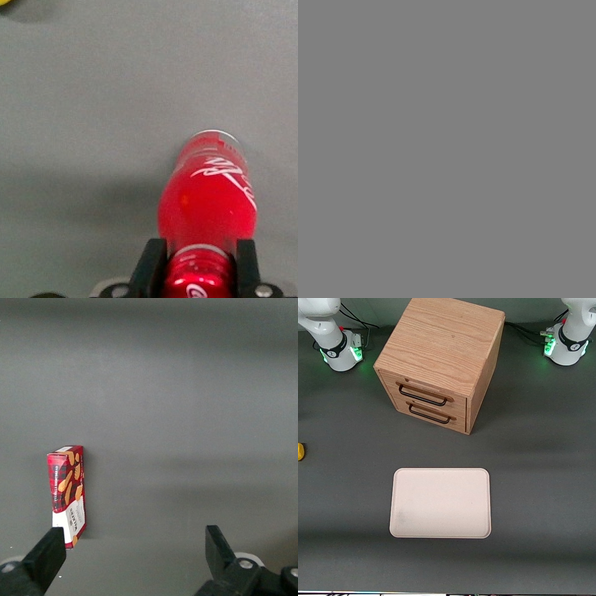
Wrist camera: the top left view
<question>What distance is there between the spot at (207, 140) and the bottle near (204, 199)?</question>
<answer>approx. 3.8 inches</answer>
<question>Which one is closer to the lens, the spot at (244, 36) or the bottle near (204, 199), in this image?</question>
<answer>the bottle near (204, 199)</answer>
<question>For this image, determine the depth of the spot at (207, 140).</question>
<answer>approx. 10.6 inches</answer>
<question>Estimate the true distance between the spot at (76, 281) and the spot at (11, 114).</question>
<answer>approx. 5.6 inches</answer>
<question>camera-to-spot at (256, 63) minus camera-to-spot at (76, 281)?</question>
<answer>approx. -2.2 inches</answer>
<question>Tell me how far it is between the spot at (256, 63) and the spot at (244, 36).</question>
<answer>approx. 0.9 inches</answer>
